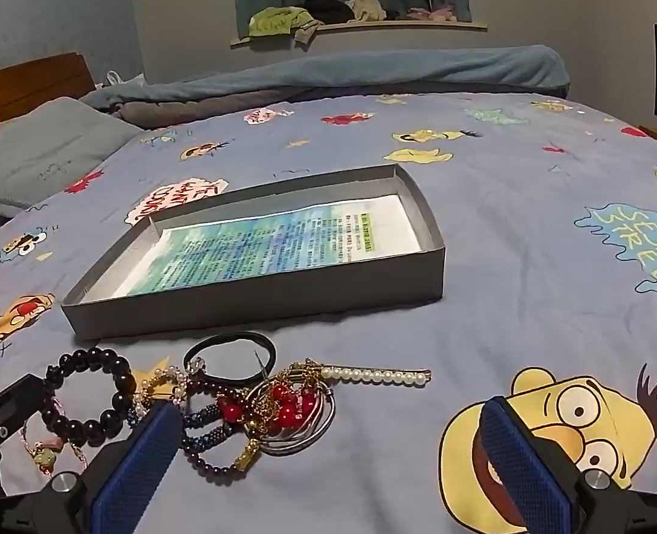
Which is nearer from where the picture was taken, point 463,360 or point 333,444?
point 333,444

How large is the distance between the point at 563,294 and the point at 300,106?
1036 millimetres

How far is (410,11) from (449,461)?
291.2 cm

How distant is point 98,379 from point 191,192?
37.3 cm

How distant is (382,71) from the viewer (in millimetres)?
1135

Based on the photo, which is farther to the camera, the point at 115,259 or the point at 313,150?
the point at 313,150

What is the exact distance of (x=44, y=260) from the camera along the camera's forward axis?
0.428m

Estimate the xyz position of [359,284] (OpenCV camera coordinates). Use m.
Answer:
(0.019, 0.011, 0.227)

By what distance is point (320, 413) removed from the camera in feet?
0.585

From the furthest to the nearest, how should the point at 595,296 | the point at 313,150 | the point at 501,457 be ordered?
the point at 313,150 > the point at 595,296 > the point at 501,457

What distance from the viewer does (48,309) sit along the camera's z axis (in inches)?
12.12

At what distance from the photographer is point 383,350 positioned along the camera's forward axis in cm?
20.4

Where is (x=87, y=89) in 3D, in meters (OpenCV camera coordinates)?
(-1.212, -0.937, 1.450)

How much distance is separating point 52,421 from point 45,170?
0.861 meters

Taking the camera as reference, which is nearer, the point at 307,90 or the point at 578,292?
the point at 578,292

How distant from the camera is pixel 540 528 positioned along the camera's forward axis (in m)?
0.059

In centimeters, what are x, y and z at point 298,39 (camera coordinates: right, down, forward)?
(-18.1, -143.7, 202.4)

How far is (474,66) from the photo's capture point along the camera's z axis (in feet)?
3.481

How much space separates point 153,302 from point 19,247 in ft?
1.652

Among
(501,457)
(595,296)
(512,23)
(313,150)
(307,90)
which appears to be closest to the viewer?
(501,457)

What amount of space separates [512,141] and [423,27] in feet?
6.368

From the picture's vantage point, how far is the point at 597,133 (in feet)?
1.927

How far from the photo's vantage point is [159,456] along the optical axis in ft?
0.288
